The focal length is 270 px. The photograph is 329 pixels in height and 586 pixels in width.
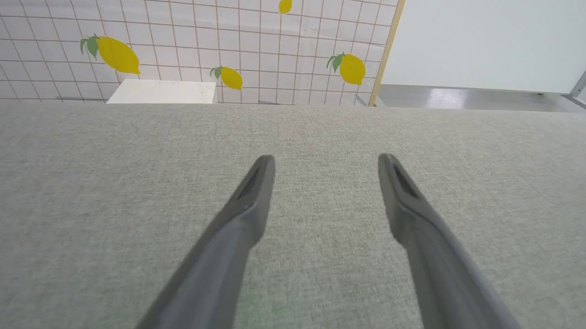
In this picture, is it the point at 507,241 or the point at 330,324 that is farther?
the point at 507,241

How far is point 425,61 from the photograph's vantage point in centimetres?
96.2

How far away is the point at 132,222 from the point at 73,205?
0.037 m

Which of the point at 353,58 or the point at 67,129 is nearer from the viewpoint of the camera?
the point at 67,129

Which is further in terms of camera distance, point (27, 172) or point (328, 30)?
point (328, 30)

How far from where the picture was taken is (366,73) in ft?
2.556

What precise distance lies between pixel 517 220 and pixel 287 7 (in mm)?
648

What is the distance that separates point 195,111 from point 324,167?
0.436ft

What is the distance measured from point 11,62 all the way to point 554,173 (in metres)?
1.022

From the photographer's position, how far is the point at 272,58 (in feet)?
2.358

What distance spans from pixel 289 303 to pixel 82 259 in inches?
3.87

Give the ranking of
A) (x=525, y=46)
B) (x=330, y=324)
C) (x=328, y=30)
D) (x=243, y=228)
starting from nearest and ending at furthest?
(x=243, y=228)
(x=330, y=324)
(x=328, y=30)
(x=525, y=46)

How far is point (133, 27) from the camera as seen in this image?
62.8 centimetres

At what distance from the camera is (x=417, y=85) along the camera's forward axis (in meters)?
1.039

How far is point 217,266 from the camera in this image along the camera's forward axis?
0.235ft

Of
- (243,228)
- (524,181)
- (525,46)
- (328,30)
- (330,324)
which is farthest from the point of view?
(525,46)

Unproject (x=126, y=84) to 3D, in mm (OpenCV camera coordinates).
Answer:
(-417, -203, 697)

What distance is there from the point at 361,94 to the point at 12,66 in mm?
901

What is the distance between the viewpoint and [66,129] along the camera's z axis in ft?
0.707

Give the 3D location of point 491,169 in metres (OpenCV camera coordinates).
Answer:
(0.163, 0.005, 0.210)

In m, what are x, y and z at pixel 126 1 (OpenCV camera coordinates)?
(-0.365, -0.358, 0.589)

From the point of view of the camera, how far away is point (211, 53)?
0.691 meters

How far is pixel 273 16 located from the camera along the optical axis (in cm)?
64.5
